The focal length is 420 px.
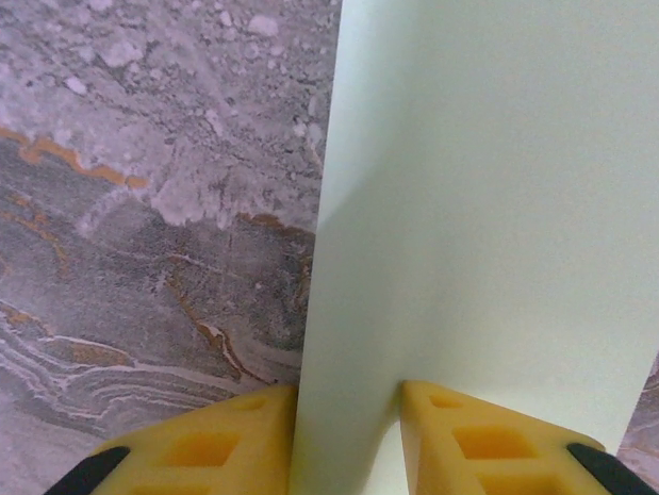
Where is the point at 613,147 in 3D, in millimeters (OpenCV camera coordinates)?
(57, -20, 82)

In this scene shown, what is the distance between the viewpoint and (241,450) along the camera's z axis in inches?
2.47

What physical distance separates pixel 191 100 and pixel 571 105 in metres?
0.07

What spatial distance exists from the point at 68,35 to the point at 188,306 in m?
0.05

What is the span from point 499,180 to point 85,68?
7.5 cm

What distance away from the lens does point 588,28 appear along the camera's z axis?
73mm

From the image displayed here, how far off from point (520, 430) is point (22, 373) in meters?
0.09

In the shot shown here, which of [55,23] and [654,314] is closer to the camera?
[55,23]

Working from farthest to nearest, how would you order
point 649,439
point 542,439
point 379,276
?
point 649,439, point 379,276, point 542,439

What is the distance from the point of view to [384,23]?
0.07m

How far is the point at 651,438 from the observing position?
111 millimetres

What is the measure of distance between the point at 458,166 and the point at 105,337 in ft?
0.25

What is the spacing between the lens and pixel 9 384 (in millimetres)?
82

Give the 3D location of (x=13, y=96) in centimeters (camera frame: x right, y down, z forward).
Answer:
(-5.0, -2.4, 6.6)

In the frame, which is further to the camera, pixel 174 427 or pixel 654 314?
pixel 654 314

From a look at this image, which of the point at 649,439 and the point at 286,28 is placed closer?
the point at 286,28

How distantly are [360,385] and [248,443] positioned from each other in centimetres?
3.1

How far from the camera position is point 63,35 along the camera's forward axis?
0.212 ft

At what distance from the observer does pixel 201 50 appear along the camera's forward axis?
67 mm

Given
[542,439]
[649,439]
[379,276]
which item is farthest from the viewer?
[649,439]

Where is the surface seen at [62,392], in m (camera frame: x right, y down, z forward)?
(-0.054, 0.029, 0.084)

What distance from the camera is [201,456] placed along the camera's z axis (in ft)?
0.24

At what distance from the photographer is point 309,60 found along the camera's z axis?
0.229ft
